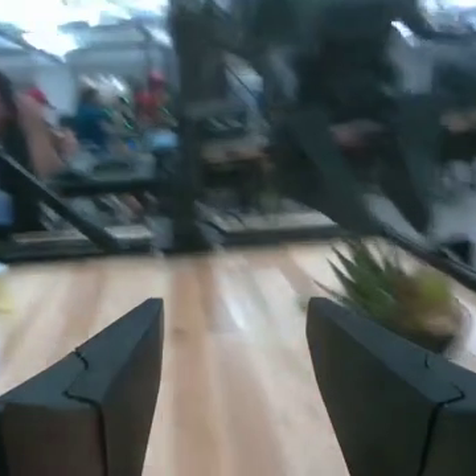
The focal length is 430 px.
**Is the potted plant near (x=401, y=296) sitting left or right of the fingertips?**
right

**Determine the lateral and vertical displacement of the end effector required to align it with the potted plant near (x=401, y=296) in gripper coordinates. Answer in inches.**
right by 6.8 inches; down by 4.9 inches

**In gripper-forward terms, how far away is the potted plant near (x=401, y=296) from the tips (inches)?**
approx. 9.6 inches

